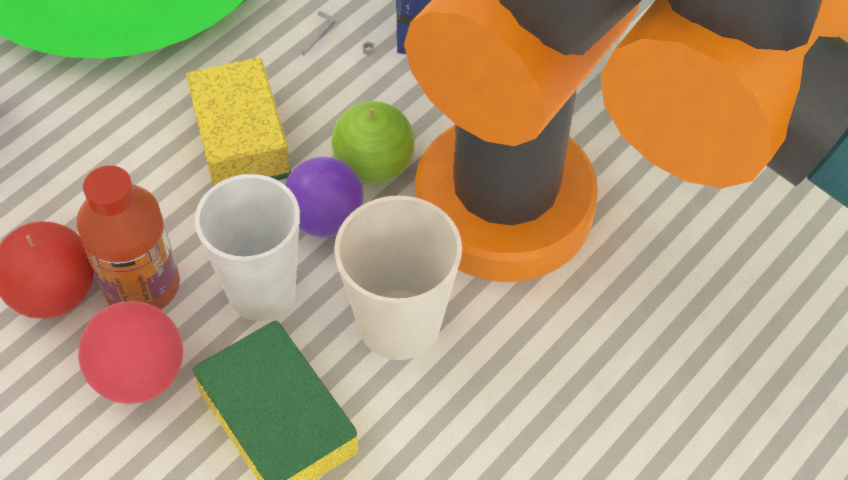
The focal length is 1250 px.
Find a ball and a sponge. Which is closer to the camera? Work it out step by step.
Ball: pixel (130, 352), depth ~ 78.2 cm
Sponge: pixel (239, 121), depth ~ 91.3 cm
Compare the depths: 78.2 < 91.3
Closer to the camera: ball
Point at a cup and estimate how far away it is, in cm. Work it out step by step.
Pixel: (398, 266)
Endpoints: (335, 258), (450, 292)
Apparent size = sqrt((450 - 335)**2 + (292 - 258)**2) = 120 px
Physical size ~ 7.5 cm
Distance from the camera = focal length * physical size / apparent size = 1250 * 7.5 / 120 = 78.1 cm
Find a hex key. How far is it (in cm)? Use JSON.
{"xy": [321, 32], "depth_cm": 101.0}
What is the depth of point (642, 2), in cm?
103.6
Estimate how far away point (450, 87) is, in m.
0.752
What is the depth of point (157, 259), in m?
0.829
